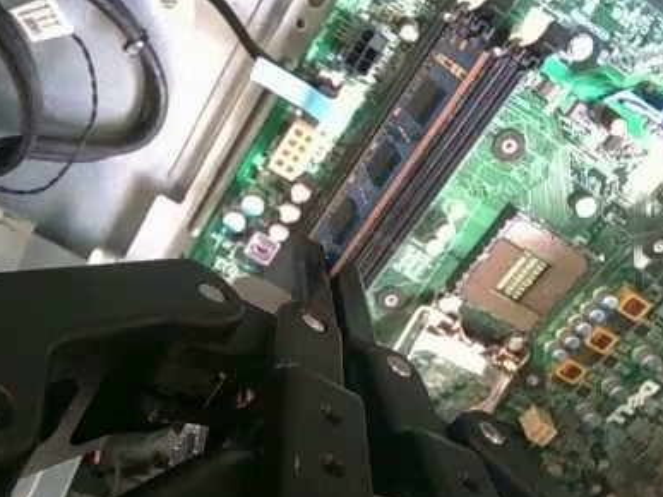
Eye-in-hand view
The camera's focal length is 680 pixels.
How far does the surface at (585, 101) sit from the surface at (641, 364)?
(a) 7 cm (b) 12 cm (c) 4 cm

b

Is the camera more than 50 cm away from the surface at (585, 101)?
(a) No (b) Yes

a

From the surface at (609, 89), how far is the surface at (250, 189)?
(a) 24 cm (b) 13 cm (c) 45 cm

b

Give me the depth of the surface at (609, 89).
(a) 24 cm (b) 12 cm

a

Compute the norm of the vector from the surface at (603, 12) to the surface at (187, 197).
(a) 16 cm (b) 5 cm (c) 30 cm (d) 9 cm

a

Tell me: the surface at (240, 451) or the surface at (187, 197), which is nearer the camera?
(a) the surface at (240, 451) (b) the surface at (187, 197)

a

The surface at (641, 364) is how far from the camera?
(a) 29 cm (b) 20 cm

a

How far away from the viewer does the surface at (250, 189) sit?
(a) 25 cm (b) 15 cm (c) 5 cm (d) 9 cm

a

